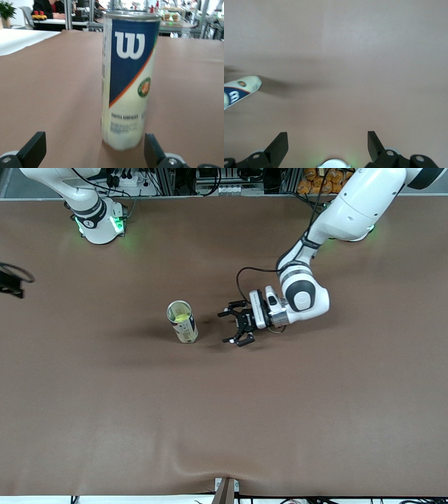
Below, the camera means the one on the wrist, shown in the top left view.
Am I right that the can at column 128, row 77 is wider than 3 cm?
Yes
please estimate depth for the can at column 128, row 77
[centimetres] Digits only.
21.2
